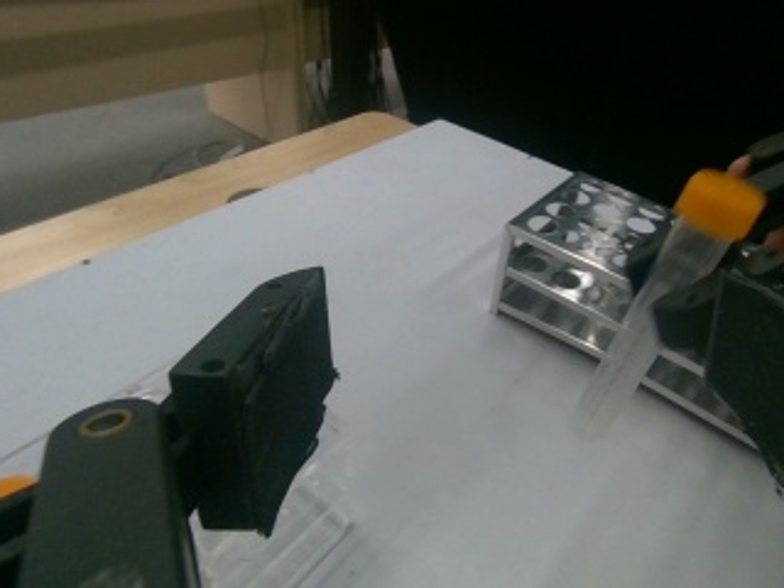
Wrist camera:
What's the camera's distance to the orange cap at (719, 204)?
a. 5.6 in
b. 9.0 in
a
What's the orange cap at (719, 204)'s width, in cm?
2.0 cm
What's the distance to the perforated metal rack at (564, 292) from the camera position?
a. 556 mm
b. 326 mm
b
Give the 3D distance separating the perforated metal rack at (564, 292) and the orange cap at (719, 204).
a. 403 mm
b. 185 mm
b
